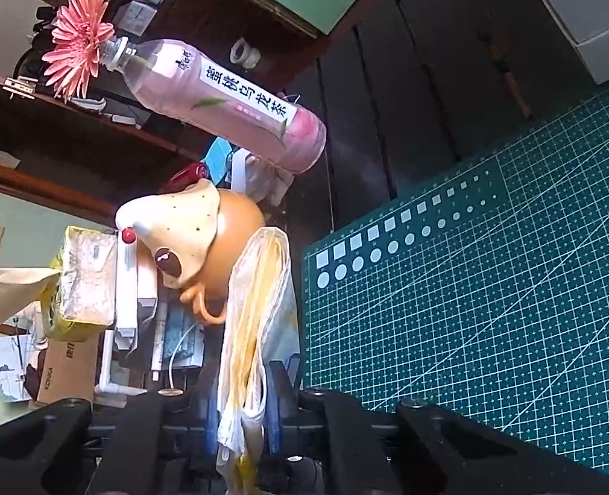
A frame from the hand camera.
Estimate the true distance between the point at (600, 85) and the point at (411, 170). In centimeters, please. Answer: My estimate is 15.6 centimeters.
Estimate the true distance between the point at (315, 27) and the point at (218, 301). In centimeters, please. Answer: My estimate is 134.8 centimeters.
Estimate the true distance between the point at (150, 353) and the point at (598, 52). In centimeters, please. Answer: My estimate is 48.2 centimeters.
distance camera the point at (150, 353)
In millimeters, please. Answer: I'd estimate 462 millimeters.
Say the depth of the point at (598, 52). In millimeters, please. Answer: It's 182 millimeters away.
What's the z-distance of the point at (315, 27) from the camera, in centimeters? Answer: I'd say 146.8 centimeters.
